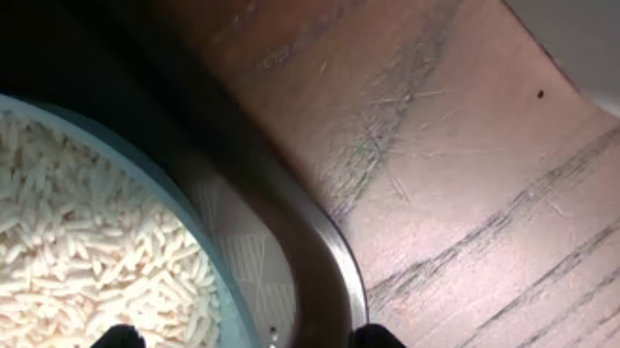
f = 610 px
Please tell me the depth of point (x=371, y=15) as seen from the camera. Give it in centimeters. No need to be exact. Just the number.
14
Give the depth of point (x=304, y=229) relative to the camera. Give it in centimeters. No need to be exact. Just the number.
14
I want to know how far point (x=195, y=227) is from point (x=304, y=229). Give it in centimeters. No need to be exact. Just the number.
3
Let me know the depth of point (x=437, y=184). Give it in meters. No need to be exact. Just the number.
0.15
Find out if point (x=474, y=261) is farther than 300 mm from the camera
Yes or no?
No.
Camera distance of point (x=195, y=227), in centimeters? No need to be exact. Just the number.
13
